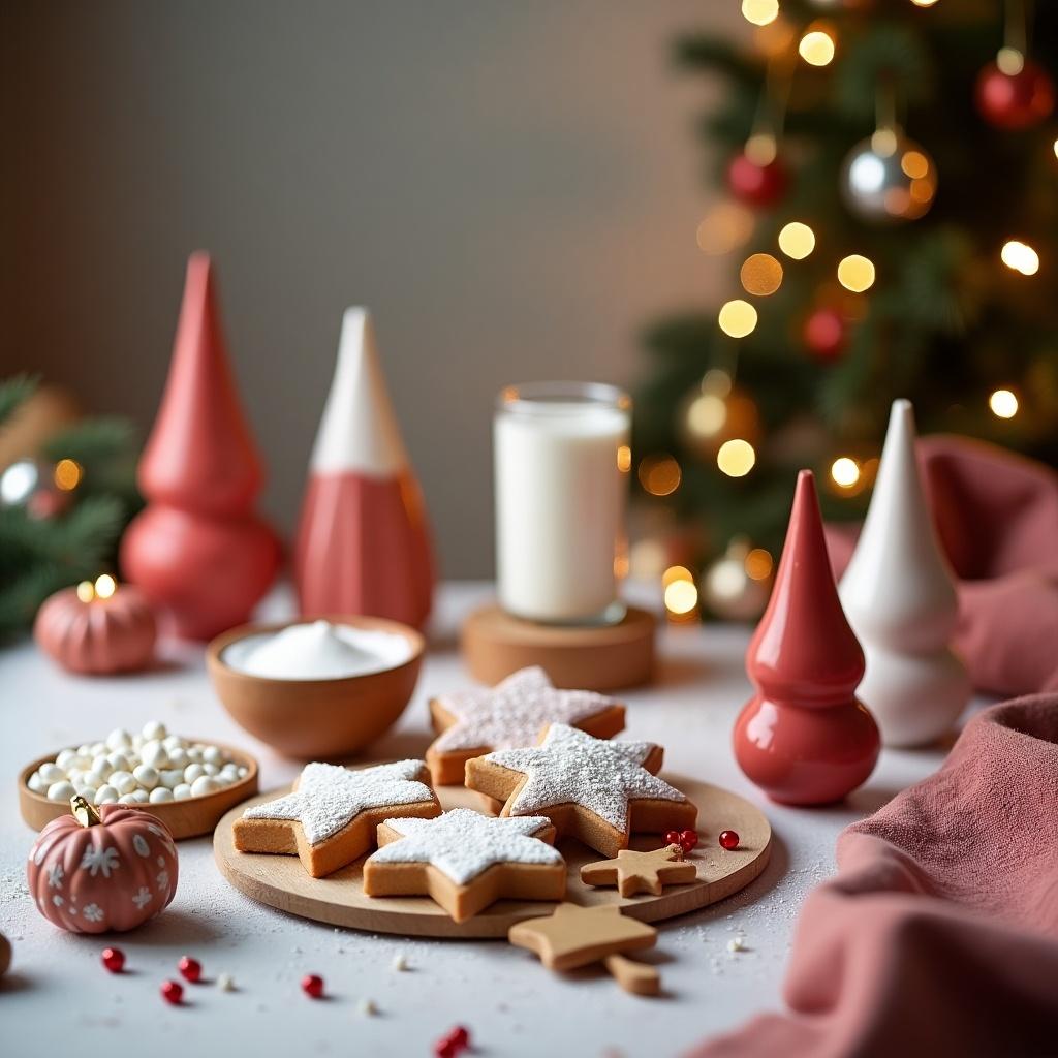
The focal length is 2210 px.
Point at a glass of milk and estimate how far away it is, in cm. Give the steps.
Position in the image: (561, 500)
Endpoints: (561, 382), (561, 623)
Apparent size = 623 − 382 = 241 px
True size ≈ 11.5 cm
Distance = focal length × true size ÷ apparent size = 2210 × 11.5 ÷ 241 = 105.5 cm
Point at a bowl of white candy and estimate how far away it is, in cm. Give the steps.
Position in the image: (141, 778)
Endpoints: (18, 780), (257, 778)
Apparent size = √((257 − 18)² + (780 − 778)²) = 239 px
True size ≈ 9.5 cm
Distance = focal length × true size ÷ apparent size = 2210 × 9.5 ÷ 239 = 87.8 cm
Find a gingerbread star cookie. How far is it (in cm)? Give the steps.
Position in the image: (583, 787)
Endpoints: (467, 766), (697, 810)
Apparent size = √((697 − 467)² + (810 − 766)²) = 234 px
True size ≈ 8.9 cm
Distance = focal length × true size ÷ apparent size = 2210 × 8.9 ÷ 234 = 84.1 cm
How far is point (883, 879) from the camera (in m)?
0.765
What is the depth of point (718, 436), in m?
1.378
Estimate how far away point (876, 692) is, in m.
0.954
